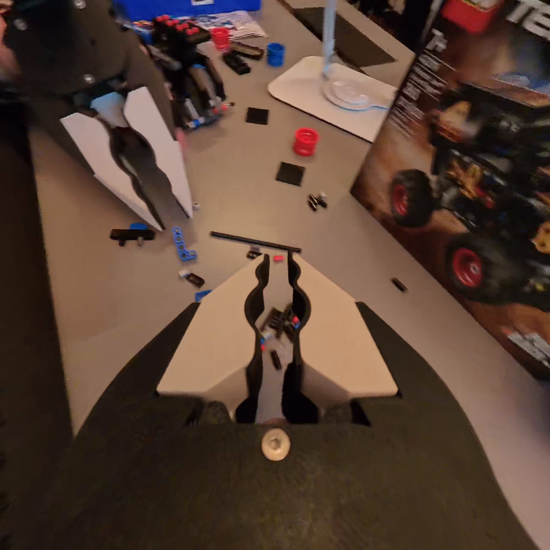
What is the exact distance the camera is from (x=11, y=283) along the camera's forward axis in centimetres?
19.1

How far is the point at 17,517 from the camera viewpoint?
0.132 meters

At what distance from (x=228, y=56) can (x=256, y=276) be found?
1.550 ft

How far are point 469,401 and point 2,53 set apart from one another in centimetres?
49.6

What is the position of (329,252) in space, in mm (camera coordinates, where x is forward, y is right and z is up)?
(254, 58, 24)

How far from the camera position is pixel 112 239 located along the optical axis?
23.5 cm

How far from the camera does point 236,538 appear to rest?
0.038 meters

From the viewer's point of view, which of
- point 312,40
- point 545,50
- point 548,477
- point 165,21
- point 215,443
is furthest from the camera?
point 312,40

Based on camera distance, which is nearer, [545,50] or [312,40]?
[545,50]

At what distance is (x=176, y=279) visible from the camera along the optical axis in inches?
8.84

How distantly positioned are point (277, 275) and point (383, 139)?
16.4cm

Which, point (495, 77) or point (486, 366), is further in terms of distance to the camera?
point (486, 366)

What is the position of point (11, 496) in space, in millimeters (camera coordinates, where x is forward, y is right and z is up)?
(135, -148, -124)

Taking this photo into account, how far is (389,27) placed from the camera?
1861 millimetres

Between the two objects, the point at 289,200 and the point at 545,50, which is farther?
the point at 289,200

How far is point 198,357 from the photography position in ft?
0.236

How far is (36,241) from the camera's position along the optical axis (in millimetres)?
221

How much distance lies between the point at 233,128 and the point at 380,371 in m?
0.360

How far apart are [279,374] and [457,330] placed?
0.175 metres

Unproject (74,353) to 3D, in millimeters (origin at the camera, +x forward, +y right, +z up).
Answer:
(188, -156, -61)

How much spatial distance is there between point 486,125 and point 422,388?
0.634ft

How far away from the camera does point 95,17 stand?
0.560 ft

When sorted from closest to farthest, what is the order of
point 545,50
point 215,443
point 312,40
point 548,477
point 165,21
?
point 215,443 < point 545,50 < point 548,477 < point 165,21 < point 312,40
